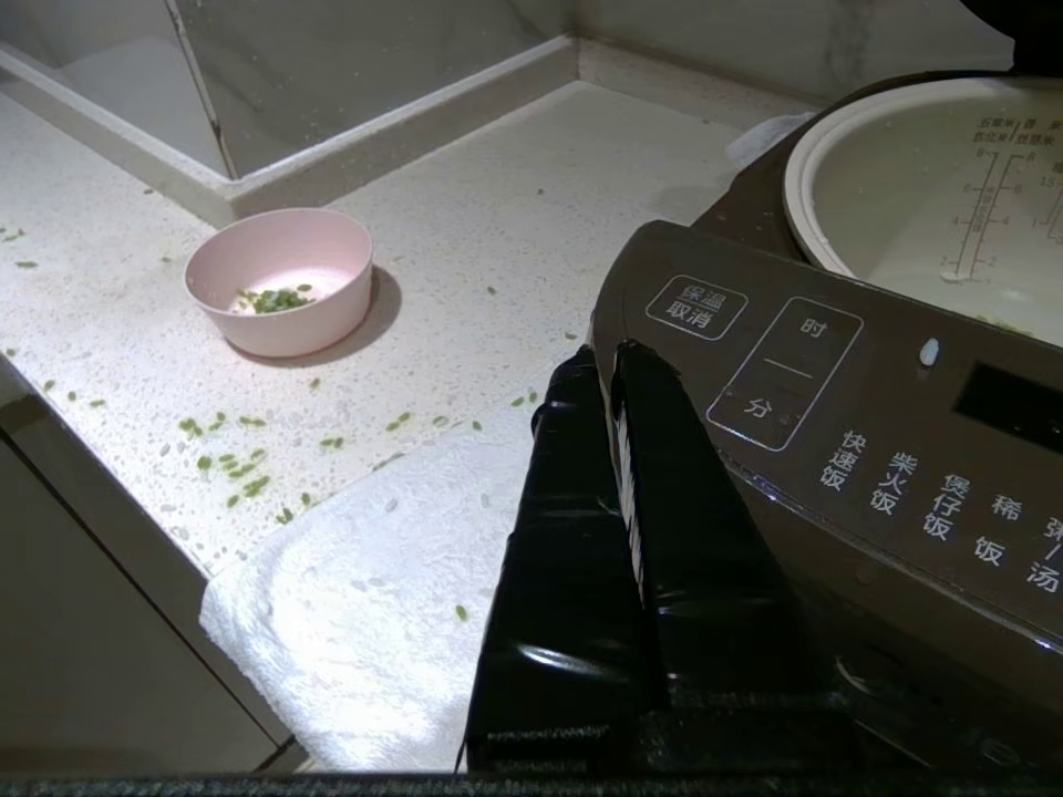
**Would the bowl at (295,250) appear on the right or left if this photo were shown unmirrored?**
Left

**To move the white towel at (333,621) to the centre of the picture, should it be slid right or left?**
Right

